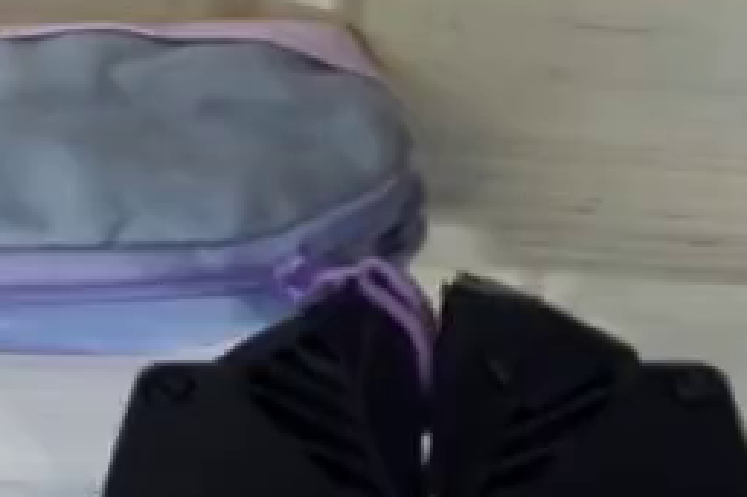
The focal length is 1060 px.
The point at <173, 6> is 0.0 in above the tabletop.
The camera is 10.7 in above the tabletop.
